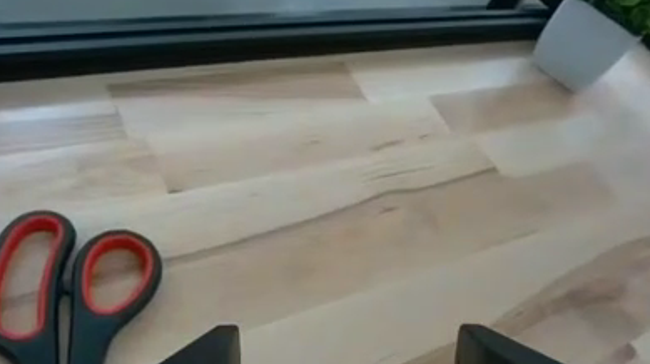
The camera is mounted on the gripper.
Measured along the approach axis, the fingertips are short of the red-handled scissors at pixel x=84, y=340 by 11 cm.
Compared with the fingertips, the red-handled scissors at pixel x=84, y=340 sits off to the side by 10 cm left.
